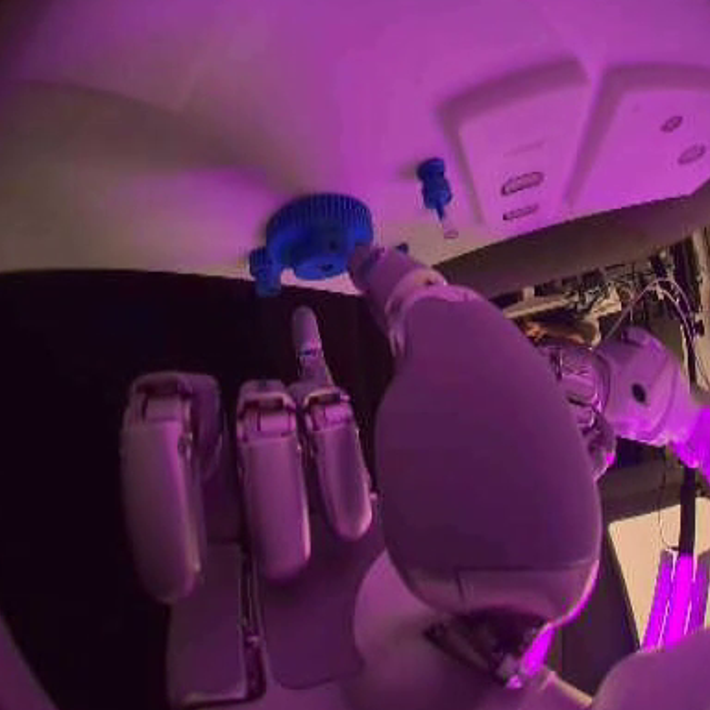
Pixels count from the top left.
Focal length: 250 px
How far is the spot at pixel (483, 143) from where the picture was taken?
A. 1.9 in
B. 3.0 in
B
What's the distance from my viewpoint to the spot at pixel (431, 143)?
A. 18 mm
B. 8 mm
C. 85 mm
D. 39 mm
C
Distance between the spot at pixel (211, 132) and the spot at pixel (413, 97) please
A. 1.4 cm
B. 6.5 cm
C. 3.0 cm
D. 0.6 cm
B
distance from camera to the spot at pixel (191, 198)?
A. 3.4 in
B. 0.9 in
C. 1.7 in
A
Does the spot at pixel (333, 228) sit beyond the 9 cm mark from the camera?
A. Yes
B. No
A
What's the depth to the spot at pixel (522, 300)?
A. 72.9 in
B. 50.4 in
B
